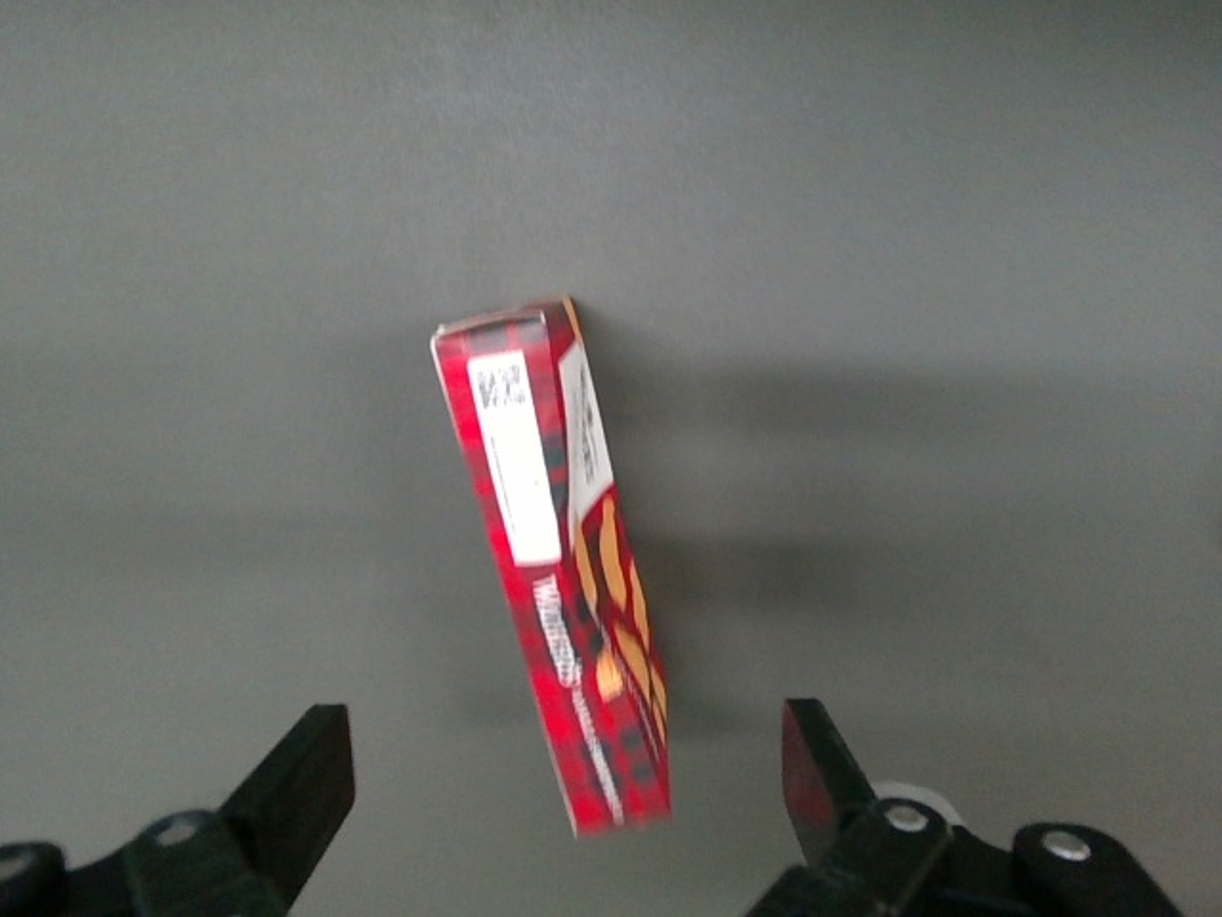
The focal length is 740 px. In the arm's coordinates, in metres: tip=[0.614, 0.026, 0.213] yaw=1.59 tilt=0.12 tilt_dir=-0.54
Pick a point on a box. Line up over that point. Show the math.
Box: at (510, 367)
Going straight down, the gripper lands at: (614, 469)
Gap right in the image: about -0.028 m
Gap up in the image: about 0.061 m
Image right, in the arm's axes = (cos(yaw), sin(yaw)) = (cos(1.59), sin(1.59)) = (-0.019, 1.000)
Image up, in the arm's axes = (-sin(yaw), cos(yaw)) = (-1.000, -0.019)
Move = gap right * image right + gap up * image up = -0.028 * (-0.019, 1.000) + 0.061 * (-1.000, -0.019) = (-0.060, -0.029) m
Target = tip + move = (0.614, 0.026) + (-0.060, -0.029) = (0.554, -0.003) m
Length of the move = sqrt((-0.060)^2 + (-0.029)^2) = 0.067 m
Lined up already (within 0.02 m)? 0.067 >= 0.02, so no
